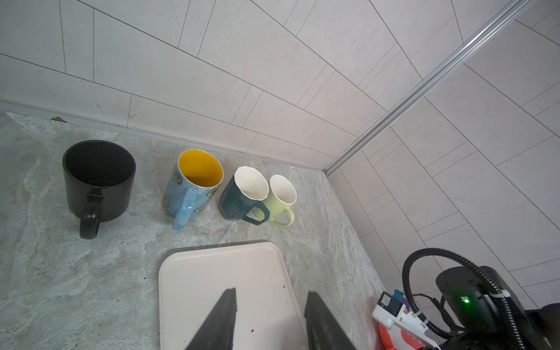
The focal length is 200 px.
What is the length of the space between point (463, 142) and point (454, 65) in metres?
0.238

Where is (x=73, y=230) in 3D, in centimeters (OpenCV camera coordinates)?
(-30.0, 6.3, 29.7)

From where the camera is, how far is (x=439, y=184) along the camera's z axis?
2.147 feet

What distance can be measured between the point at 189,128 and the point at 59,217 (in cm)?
31.8

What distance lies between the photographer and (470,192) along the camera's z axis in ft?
1.972

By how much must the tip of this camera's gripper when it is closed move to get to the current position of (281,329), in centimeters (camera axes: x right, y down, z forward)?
(2.3, 22.1, 30.1)

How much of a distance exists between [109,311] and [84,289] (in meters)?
0.045

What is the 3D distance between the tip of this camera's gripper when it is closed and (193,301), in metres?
0.304

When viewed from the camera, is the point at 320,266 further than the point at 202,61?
Yes

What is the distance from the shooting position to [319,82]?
555 mm

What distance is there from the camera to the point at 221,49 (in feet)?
1.336

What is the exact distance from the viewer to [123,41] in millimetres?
347

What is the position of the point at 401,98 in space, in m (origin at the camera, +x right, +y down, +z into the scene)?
(0.487, -0.304, 0.725)

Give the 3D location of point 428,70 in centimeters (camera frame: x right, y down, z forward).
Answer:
(52.6, -36.2, 65.1)

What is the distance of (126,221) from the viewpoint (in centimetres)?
34.5

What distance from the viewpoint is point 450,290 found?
0.279m

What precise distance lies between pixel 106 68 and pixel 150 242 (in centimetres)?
31.6

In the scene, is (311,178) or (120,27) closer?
(120,27)

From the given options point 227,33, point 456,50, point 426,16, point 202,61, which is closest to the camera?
point 227,33

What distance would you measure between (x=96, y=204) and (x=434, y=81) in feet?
3.162

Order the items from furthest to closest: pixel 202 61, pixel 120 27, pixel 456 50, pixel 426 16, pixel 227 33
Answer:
pixel 456 50, pixel 426 16, pixel 202 61, pixel 227 33, pixel 120 27

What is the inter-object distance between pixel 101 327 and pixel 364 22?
0.727m

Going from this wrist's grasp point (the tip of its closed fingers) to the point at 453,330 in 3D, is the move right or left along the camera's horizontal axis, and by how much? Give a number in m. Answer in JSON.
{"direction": "right", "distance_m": 0.285}

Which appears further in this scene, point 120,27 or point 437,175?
point 437,175

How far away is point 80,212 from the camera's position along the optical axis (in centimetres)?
29.5

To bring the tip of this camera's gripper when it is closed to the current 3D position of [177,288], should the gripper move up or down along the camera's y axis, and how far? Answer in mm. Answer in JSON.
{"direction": "down", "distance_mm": 110}

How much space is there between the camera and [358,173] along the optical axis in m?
0.862
